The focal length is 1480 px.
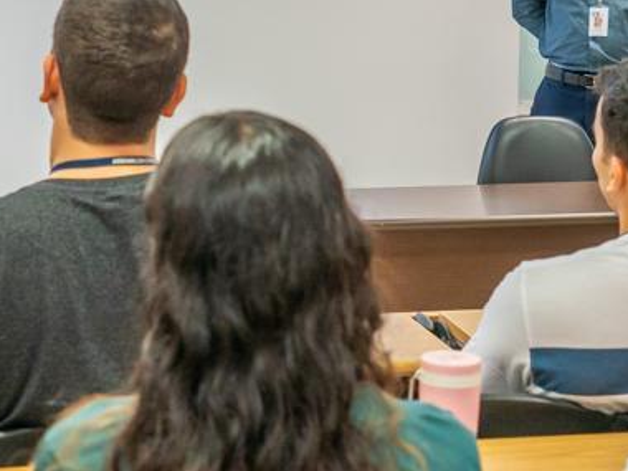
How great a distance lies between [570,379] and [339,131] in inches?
133

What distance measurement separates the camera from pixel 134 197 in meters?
1.97

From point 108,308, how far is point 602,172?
32.1 inches

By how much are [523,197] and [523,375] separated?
1801 millimetres

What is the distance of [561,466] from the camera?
191 cm

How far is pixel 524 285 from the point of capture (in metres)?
2.14

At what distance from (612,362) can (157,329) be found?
104 cm

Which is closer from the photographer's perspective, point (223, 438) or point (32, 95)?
point (223, 438)

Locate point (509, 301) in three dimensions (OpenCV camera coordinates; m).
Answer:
(0.28, 0.09, 2.15)

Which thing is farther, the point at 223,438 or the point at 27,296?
the point at 27,296

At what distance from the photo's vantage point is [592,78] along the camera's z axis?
4996 mm

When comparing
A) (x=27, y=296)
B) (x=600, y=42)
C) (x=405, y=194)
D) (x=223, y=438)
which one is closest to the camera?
(x=223, y=438)

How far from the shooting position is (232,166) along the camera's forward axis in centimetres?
127

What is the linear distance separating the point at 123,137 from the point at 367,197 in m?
1.98

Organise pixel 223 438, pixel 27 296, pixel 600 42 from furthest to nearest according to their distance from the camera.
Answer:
pixel 600 42 > pixel 27 296 > pixel 223 438

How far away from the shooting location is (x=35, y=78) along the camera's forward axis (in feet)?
16.6

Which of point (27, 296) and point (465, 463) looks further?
point (27, 296)

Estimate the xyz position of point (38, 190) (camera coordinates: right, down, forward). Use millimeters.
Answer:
(-367, -59, 1951)

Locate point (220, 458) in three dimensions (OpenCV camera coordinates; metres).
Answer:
(-0.08, 0.18, 1.23)

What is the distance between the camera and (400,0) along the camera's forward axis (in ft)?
17.8

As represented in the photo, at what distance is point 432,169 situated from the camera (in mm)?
5606

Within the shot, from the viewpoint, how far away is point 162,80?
6.87 feet

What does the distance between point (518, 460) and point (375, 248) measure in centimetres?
67
